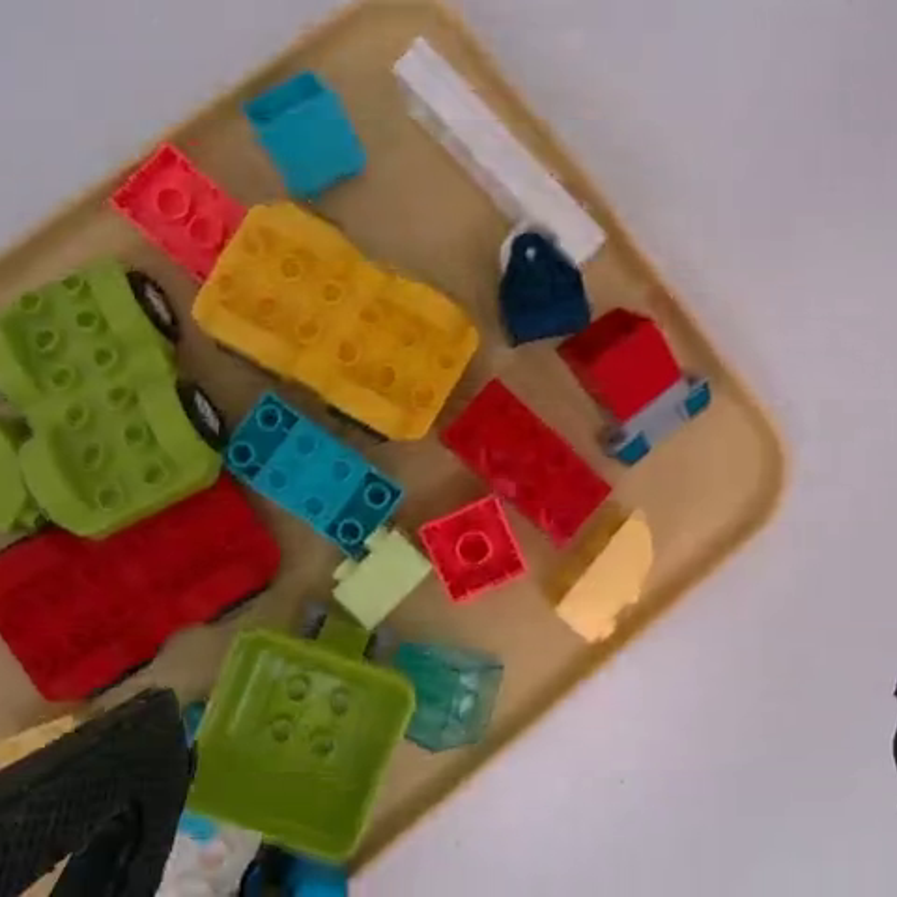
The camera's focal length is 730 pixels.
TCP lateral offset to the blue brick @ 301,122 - Left by 4 in
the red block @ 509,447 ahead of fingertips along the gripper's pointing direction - 7 in
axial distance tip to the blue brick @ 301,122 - 9 in
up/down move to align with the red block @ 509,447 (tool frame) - Down by 2 in
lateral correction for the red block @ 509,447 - Left
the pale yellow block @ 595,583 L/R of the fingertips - Right
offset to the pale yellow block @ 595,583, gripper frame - Right by 1 in / down by 4 in / forward by 6 in
